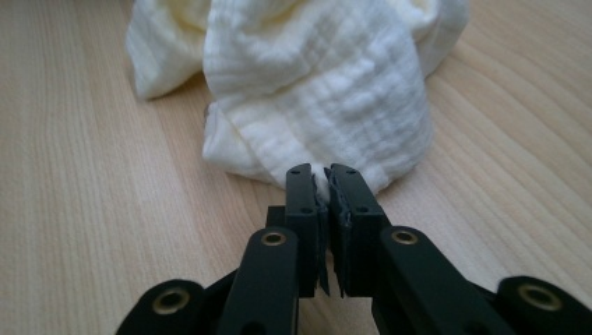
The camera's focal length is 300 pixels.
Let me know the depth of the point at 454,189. 120 millimetres
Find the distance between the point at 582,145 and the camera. 128 millimetres
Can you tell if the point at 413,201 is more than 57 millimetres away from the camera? yes
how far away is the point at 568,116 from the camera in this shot 136 millimetres
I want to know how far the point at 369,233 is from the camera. 71 millimetres
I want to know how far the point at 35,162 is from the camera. 132 millimetres
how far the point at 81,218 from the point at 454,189 148 millimetres
